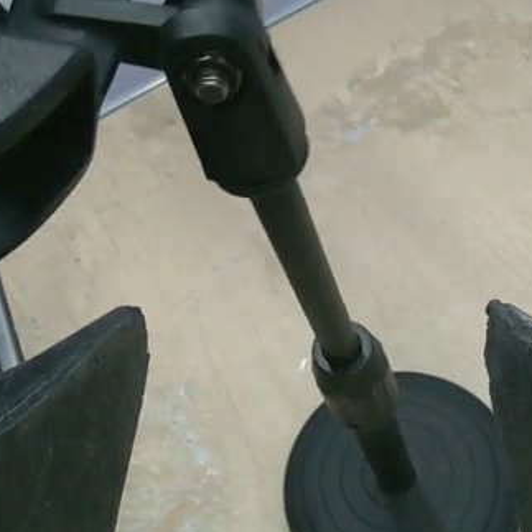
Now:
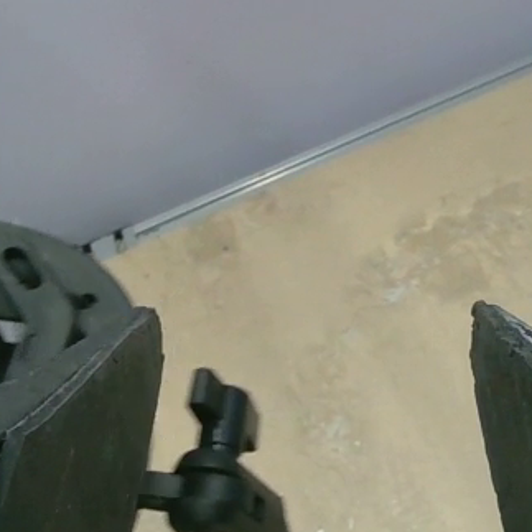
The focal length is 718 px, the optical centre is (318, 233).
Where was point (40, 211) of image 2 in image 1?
out of view
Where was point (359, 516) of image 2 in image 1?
hidden
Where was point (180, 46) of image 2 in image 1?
out of view
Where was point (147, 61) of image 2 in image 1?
out of view
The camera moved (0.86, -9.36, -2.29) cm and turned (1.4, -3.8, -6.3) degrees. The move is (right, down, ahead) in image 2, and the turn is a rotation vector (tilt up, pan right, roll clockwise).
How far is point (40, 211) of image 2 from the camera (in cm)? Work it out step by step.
Match in image 1: out of view, so can't triangulate
Depth ≈ 63.1 cm
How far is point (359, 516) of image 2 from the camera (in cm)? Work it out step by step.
Match in image 1: hidden, so can't triangulate
Depth ≈ 41.3 cm
